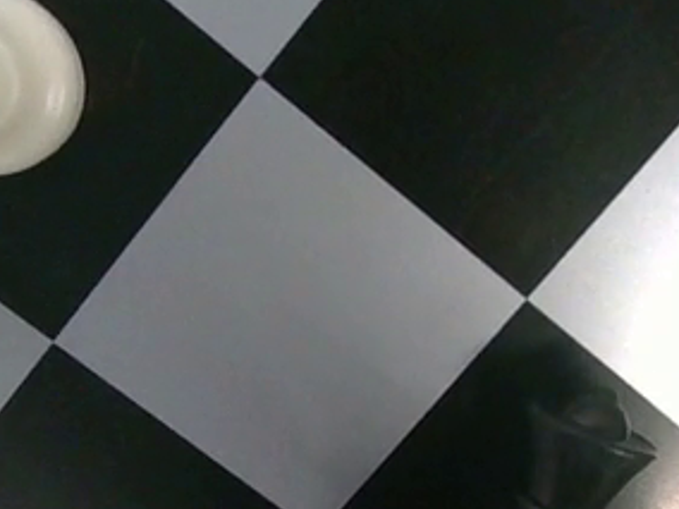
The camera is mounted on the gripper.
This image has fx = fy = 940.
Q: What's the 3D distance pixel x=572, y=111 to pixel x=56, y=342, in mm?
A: About 52 millimeters
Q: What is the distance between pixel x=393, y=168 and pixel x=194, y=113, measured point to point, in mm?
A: About 18 millimeters
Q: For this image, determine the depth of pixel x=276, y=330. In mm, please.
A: About 89 millimeters
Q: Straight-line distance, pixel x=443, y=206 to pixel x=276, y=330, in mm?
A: About 20 millimeters
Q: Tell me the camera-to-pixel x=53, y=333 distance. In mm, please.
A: About 91 millimeters
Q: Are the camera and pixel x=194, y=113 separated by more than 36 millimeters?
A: Yep
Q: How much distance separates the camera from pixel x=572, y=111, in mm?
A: About 83 millimeters
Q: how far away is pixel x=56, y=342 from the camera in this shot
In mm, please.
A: About 91 millimeters
